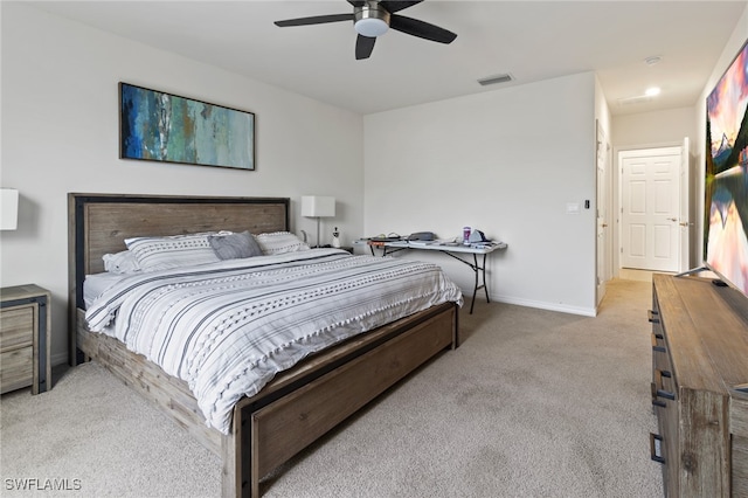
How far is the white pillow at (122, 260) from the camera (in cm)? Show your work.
Opposite edges: (103, 262), (136, 262)
Actual size ~ 24.8 cm
Size in the image = 136 - 103 = 33 px
Focal length ~ 370 px
Depth = focal length * actual size / size in the image = 370 * 24.8 / 33 = 278.1 cm
